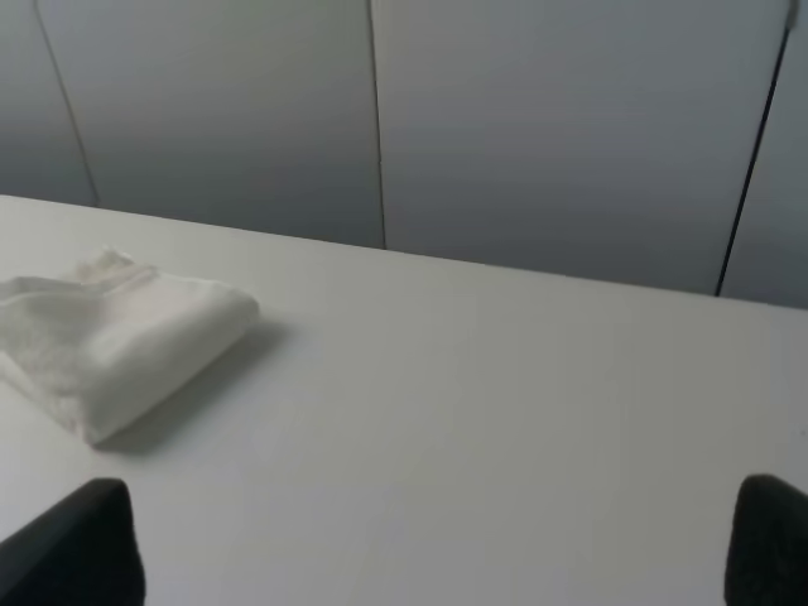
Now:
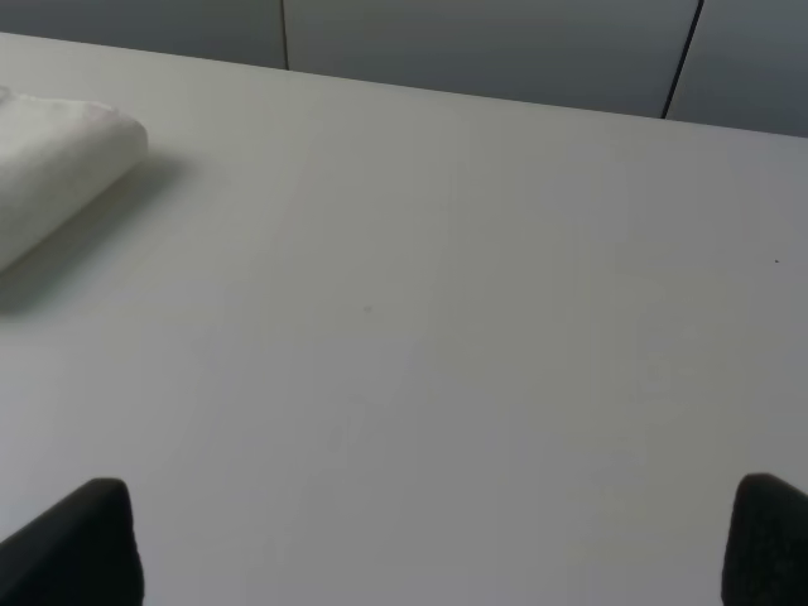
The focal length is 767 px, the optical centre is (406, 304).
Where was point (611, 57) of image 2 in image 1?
[665, 238]
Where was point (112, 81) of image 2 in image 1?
[237, 261]
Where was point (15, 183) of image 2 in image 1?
[154, 349]
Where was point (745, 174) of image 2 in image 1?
[778, 353]
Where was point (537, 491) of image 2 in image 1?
out of view
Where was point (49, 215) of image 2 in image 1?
[177, 373]
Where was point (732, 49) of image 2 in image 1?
[779, 234]
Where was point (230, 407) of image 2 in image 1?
[300, 541]
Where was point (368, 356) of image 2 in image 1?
[418, 504]
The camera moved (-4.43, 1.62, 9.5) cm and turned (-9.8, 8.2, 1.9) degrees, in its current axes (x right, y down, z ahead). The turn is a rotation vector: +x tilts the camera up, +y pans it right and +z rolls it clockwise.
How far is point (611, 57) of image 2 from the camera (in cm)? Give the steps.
Same point in image 1: (665, 238)
Lens distortion: small
With the camera's turn undone = (665, 238) rotated by (9.8, -8.2, -1.9) degrees = (549, 101)
Parallax in x = 549 - 611 = -62 px
Pixels from centre = 549 - 406 = 143 px
Depth = (focal length * move right - pixels from centre * move ahead) / parallax = (767 * (-4.43) - 143 * 9.5) / (-62) = (-3397.81 - 1358.5) / (-62) = -4756.31 / (-62) = 76.7 cm
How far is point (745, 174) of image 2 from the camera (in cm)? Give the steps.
Same point in image 1: (778, 353)
Lens distortion: small
With the camera's turn undone = (778, 353) rotated by (9.8, -8.2, -1.9) degrees = (651, 212)
Parallax in x = 651 - 745 = -94 px
Pixels from centre = 651 - 406 = 245 px
Depth = (focal length * move right - pixels from centre * move ahead) / parallax = (767 * (-4.43) - 245 * 9.5) / (-94) = (-3397.81 - 2327.5) / (-94) = -5725.31 / (-94) = 60.9 cm
